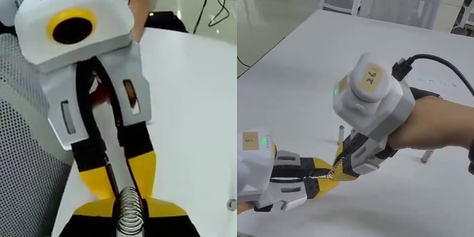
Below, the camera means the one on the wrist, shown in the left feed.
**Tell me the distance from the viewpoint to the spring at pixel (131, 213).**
10.8 cm.

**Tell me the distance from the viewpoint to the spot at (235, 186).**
18.5 cm.

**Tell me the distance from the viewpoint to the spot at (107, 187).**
12.3 cm.

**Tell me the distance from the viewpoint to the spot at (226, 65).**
30.2 cm.

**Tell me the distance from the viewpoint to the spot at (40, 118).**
20.5 cm.

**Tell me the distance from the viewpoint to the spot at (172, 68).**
30.6 cm.

